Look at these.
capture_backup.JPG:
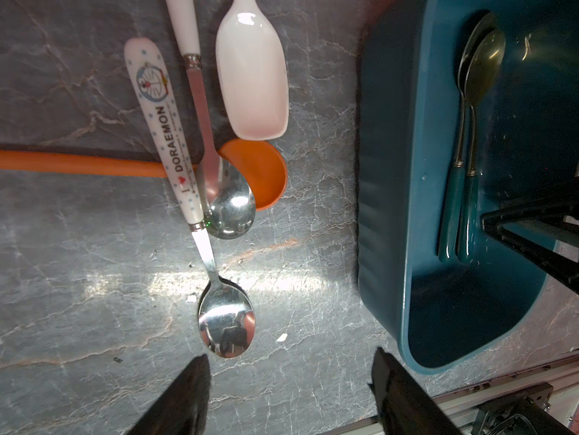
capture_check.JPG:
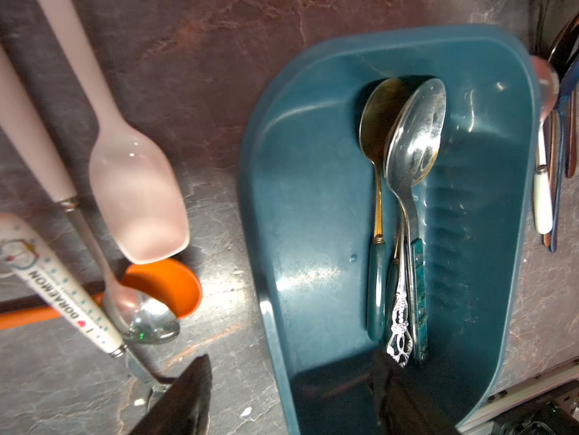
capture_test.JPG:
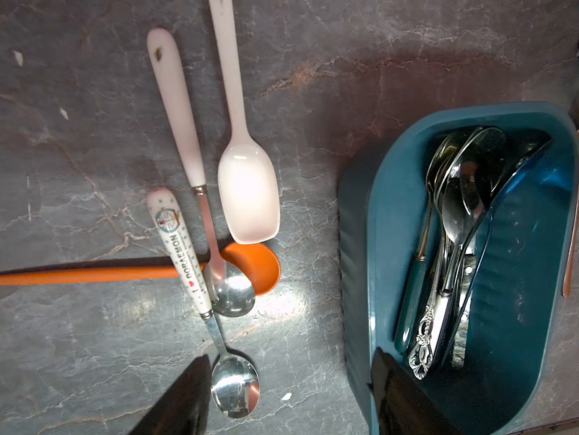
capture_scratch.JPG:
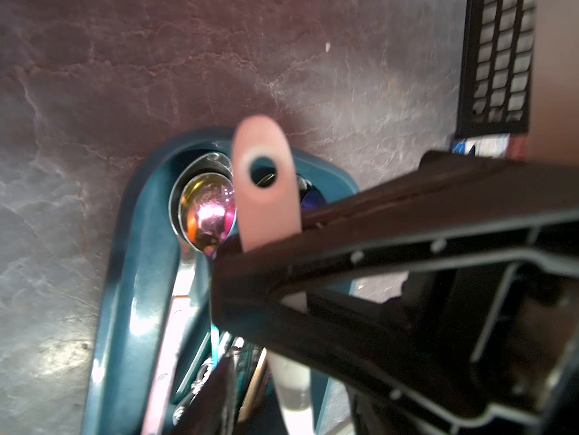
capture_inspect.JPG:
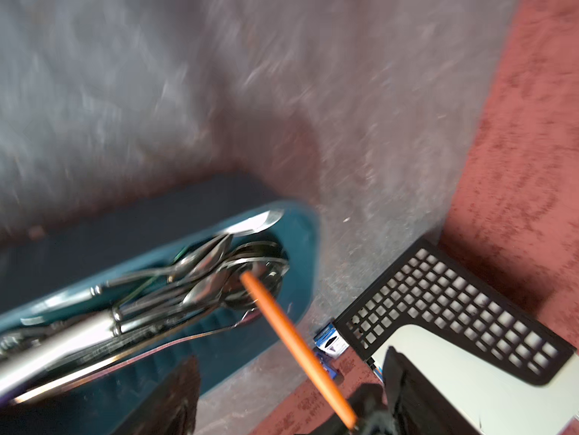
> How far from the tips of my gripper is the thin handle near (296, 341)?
I'd put it at 4 cm.
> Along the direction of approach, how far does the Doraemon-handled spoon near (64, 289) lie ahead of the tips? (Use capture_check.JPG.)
About 3 cm along the axis.
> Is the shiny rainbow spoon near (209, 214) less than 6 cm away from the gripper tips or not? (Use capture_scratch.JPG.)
no
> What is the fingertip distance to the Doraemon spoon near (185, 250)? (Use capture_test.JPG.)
That's about 9 cm.
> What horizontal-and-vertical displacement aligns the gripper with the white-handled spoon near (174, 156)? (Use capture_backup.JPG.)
I'd say 6 cm to the left and 6 cm up.
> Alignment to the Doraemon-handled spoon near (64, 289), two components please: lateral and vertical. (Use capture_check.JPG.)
Approximately 11 cm to the left and 1 cm up.
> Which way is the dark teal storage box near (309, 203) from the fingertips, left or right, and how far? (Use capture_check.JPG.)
Estimate: 1 cm to the right.
